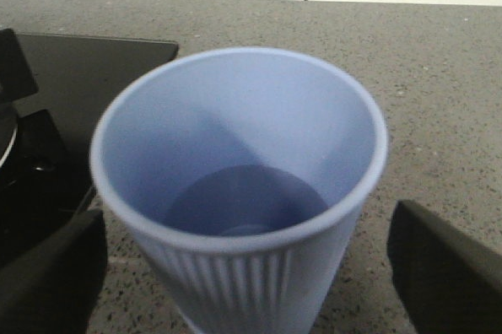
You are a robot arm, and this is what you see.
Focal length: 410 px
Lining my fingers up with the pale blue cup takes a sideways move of 5 mm to the left.
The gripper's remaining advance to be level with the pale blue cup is 61 mm.
